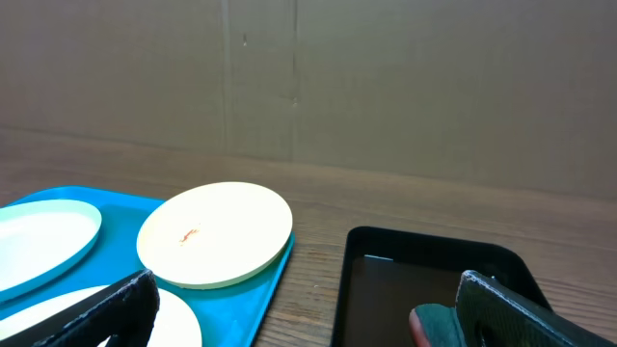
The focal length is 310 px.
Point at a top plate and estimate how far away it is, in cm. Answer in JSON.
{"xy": [213, 236], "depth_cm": 40.2}
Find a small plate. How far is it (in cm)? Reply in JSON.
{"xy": [50, 226], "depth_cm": 41.7}
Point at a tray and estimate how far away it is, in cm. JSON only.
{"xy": [229, 307], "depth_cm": 31.2}
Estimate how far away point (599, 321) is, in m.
0.313
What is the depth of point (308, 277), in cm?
35.9
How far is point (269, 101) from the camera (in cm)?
63.0
